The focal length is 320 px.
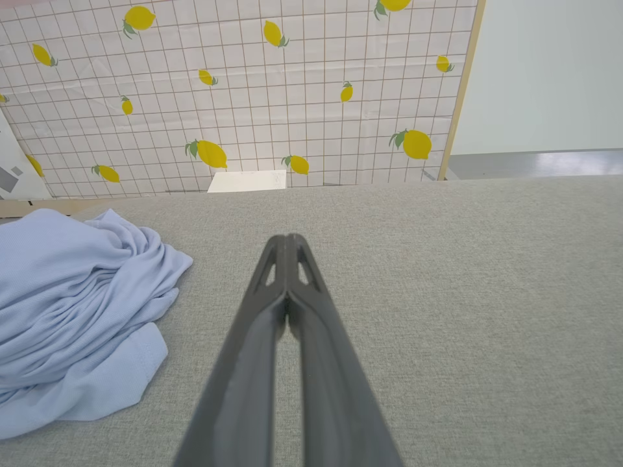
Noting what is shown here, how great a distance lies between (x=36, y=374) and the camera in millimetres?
186

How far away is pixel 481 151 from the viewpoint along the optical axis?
45.56 inches

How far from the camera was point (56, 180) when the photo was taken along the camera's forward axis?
0.919 metres

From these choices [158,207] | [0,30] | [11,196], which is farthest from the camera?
[11,196]

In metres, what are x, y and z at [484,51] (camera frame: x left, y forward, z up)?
(-0.503, 0.950, 0.533)

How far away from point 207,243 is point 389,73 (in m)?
0.692

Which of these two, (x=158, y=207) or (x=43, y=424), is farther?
(x=158, y=207)

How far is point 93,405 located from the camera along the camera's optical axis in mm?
195

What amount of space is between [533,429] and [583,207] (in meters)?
0.299

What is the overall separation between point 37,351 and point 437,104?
0.941 m

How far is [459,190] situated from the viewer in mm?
437

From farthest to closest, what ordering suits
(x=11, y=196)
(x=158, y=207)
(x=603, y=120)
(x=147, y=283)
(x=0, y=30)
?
(x=603, y=120)
(x=11, y=196)
(x=0, y=30)
(x=158, y=207)
(x=147, y=283)

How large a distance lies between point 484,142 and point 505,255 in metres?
0.970

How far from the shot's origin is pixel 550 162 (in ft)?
3.943

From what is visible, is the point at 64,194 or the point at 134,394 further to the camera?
the point at 64,194

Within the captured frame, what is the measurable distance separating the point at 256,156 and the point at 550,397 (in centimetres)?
84.0

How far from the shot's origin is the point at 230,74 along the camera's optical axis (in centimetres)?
77.0

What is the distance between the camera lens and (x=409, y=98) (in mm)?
845

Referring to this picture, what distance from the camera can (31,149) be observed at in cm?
84.5

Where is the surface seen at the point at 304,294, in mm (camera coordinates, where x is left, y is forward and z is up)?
(2, 82, -15)

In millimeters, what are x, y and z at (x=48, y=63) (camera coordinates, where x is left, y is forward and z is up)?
(674, 708, 439)

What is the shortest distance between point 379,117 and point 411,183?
48.6 centimetres

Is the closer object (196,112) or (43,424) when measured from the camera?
(43,424)
